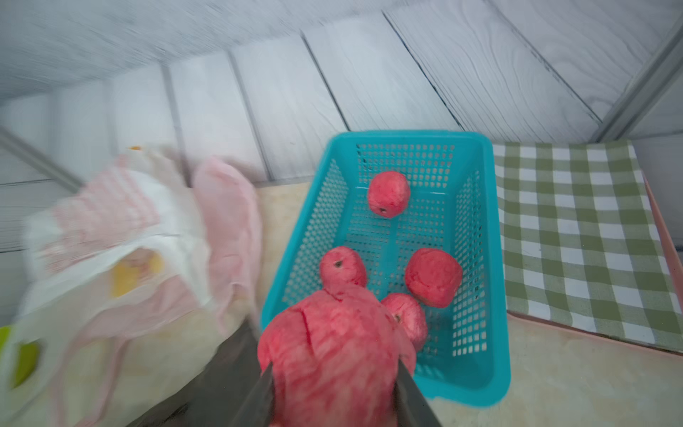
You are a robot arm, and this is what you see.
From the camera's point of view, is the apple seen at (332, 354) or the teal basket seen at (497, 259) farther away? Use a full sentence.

Between the teal basket seen at (497, 259) and the apple seen at (332, 354), the more distant from the lens is the teal basket.

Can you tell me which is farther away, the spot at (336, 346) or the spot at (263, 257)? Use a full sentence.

Ranking the spot at (336, 346) and the spot at (263, 257) by depth, the farther comes out as the spot at (263, 257).

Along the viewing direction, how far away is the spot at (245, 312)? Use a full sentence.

The depth of the spot at (245, 312) is 39.6 centimetres.

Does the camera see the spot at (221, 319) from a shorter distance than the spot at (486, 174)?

no

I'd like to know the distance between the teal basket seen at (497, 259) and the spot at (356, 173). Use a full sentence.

The Euclidean distance from the teal basket seen at (497, 259) to the spot at (356, 173) measures 25.6 centimetres.

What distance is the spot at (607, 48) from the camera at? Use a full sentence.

The camera sees the spot at (607, 48) at a depth of 32.7 centimetres.

